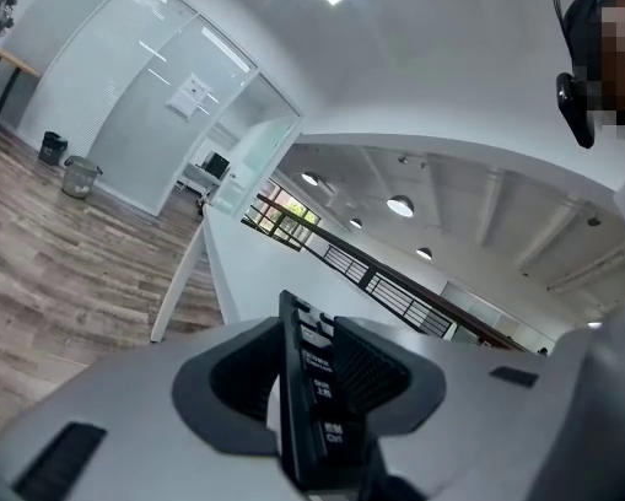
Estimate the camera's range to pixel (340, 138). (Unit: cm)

202.7 centimetres.

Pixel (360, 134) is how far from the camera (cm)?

Somewhere near 176.7 centimetres.

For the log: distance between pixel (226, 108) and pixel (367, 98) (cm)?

I'd say 177.3 centimetres.

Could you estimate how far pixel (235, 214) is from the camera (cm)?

247.3 centimetres, roughly.

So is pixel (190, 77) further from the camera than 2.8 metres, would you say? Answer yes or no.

no

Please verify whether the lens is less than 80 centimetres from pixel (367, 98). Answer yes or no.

no

